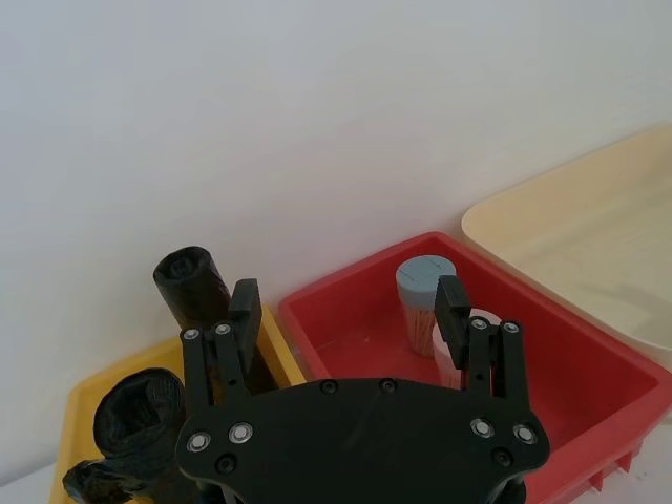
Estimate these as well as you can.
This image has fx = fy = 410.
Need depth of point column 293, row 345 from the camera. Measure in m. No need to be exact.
0.38 meters
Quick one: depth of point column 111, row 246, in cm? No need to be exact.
34 centimeters
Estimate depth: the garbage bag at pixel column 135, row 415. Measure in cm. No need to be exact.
19 centimeters
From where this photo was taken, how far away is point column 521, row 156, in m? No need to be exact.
0.45 meters
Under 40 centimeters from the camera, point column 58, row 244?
Yes
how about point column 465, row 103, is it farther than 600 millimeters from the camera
No
